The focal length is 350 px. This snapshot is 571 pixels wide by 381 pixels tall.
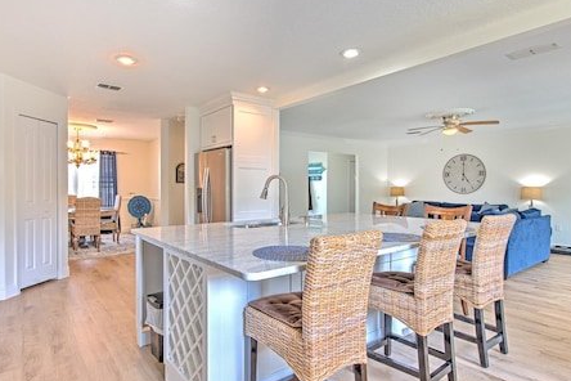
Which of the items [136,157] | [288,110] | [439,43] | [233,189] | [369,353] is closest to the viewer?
[369,353]

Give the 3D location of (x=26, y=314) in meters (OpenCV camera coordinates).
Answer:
(-2.37, 1.13, 3.00)

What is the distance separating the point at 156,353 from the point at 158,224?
6.21 meters

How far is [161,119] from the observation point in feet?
19.4

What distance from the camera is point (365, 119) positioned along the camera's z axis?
20.3 ft

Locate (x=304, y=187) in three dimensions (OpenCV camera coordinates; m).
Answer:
(0.38, -0.07, 7.92)

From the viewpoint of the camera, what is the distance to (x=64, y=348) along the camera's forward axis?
2.40 meters

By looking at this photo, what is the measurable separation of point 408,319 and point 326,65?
7.86ft

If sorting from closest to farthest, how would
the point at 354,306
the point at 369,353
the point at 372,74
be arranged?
1. the point at 354,306
2. the point at 369,353
3. the point at 372,74

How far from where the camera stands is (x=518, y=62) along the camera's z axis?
346cm

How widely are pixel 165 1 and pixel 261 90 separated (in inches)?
84.2

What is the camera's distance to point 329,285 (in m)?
1.37

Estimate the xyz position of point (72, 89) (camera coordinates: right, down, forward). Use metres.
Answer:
(-2.51, -1.18, 3.94)

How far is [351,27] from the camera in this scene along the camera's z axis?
8.49 ft

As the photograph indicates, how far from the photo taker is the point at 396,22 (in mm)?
2533

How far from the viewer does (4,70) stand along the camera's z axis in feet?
10.7

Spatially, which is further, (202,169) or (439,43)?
(202,169)

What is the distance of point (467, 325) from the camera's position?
306 cm

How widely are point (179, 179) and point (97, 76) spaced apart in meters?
2.90

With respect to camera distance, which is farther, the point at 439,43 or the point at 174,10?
the point at 439,43

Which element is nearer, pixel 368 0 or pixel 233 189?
pixel 368 0

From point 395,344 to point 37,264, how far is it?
3.92 m

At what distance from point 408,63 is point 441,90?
1.57 m
